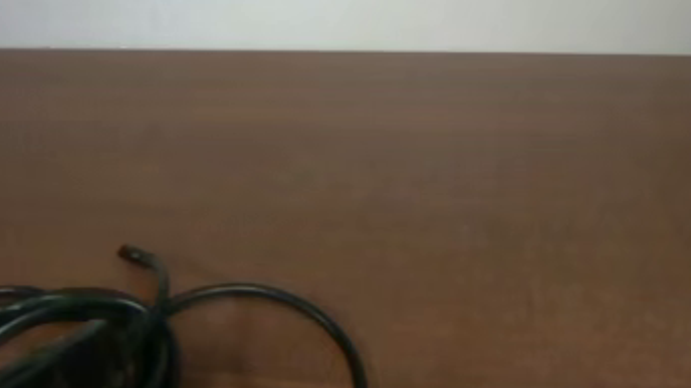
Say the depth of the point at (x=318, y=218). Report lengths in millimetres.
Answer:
425
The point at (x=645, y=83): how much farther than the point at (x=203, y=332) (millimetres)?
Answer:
175
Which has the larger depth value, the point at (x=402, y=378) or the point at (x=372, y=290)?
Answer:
point at (x=372, y=290)
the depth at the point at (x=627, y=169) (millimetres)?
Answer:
427
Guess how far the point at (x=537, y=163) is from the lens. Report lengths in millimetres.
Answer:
447
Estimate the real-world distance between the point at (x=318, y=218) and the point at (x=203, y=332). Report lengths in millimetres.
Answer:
106
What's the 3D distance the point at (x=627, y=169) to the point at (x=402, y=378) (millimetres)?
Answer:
227
